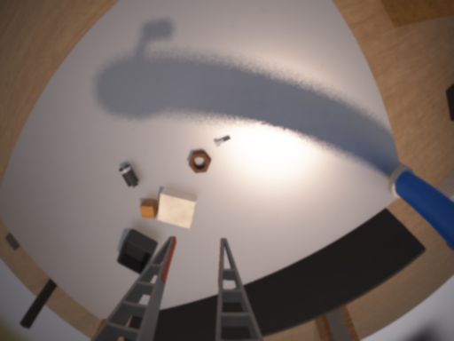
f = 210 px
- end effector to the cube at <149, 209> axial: 24.8 centimetres.
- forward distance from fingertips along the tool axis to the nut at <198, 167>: 27.4 centimetres.
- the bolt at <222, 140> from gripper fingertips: 27.8 centimetres.
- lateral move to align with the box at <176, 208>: Left: 9.1 centimetres.
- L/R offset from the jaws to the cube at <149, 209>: Left: 15.4 centimetres.
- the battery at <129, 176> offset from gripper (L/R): Left: 19.3 centimetres.
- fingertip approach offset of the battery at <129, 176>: 26.0 centimetres.
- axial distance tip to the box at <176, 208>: 25.1 centimetres.
